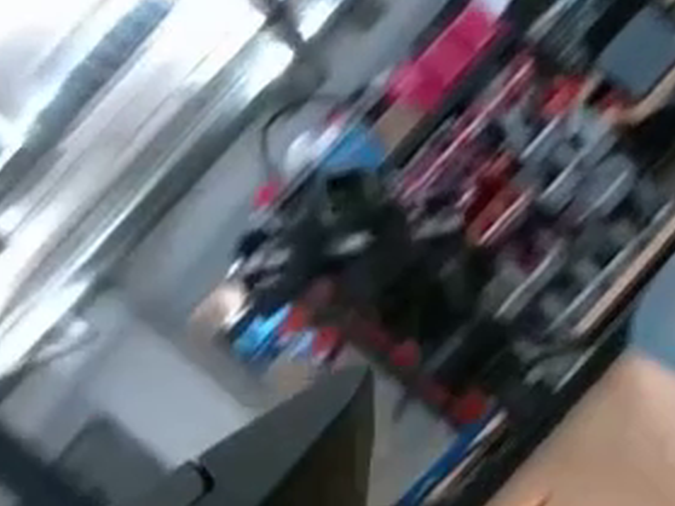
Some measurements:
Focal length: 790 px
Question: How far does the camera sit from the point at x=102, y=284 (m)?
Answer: 4.66 meters

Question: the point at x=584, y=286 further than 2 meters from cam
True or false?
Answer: True

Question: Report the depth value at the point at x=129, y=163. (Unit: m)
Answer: 4.56 meters

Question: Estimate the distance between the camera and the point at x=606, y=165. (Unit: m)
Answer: 2.27 meters

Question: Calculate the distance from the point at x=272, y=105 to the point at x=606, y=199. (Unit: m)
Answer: 2.60 meters

